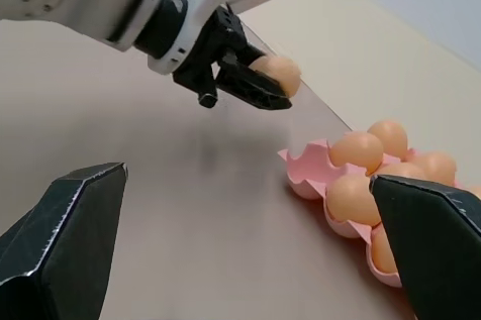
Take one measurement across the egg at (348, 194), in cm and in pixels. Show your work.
True size ≈ 3.3 cm
Opposite edges: (343, 175), (356, 221)
Size in pixels = √((356 − 343)² + (221 − 175)²) = 48 px
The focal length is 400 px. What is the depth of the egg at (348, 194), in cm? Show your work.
Depth = focal length × true size ÷ size in pixels = 400 × 3.3 ÷ 48 = 27.5 cm
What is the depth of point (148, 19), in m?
0.27
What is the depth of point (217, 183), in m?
0.32
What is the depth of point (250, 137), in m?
0.38
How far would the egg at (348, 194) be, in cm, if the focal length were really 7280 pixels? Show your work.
Depth = focal length × true size ÷ size in pixels = 7280 × 3.3 ÷ 48 = 500.5 cm
